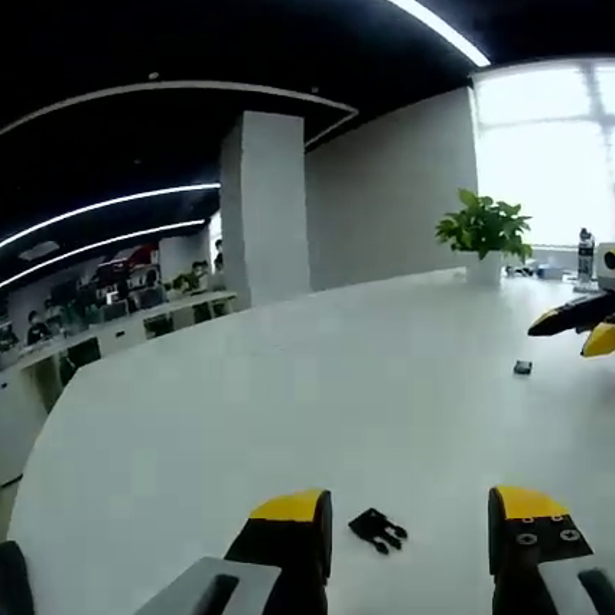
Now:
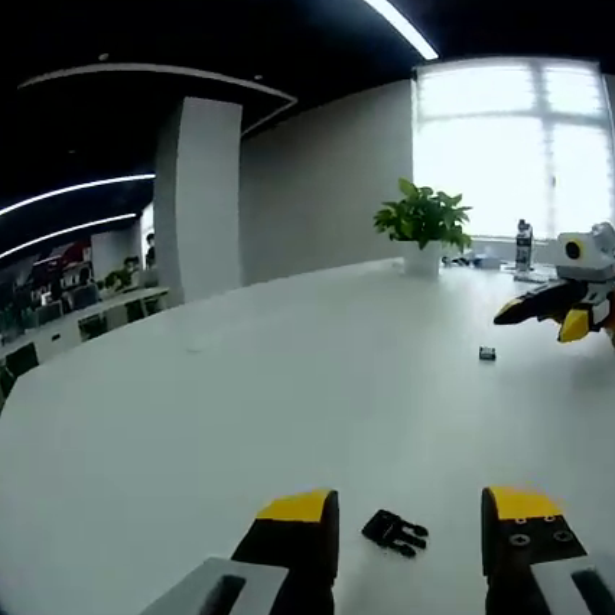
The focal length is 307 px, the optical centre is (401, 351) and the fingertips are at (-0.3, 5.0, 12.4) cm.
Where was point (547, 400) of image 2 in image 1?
[579, 417]
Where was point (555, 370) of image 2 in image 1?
[590, 385]
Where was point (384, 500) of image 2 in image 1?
[385, 502]
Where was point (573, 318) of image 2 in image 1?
[601, 332]
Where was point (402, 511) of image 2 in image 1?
[397, 513]
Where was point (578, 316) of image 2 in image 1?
[606, 330]
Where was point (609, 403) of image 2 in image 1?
out of view
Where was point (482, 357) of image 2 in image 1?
[518, 371]
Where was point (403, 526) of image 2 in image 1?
[387, 526]
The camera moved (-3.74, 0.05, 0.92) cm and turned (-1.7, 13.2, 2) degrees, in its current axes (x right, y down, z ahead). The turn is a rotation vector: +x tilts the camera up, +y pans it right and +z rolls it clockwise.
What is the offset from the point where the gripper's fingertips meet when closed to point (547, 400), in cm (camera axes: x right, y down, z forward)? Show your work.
Match in image 1: (579, 417)
Lens distortion: too large to triangulate
Depth by eye: about 25.6 cm
Right of the camera: about 13.5 cm
Down from the camera: about 4.5 cm
Offset = (right, down, depth) - fingertips = (13.5, 4.5, 25.6) - (-0.3, 5.0, 12.4) = (13.8, -0.5, 13.2) cm
Between the fingers? no
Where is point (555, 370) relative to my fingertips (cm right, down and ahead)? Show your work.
Match in image 1: (590, 385)
Lens distortion: too large to triangulate
Depth by eye: about 31.4 cm
Right of the camera: about 17.4 cm
Down from the camera: about 2.1 cm
Offset = (right, down, depth) - fingertips = (17.4, 2.1, 31.4) - (-0.3, 5.0, 12.4) = (17.7, -2.9, 19.0) cm
Between the fingers? no
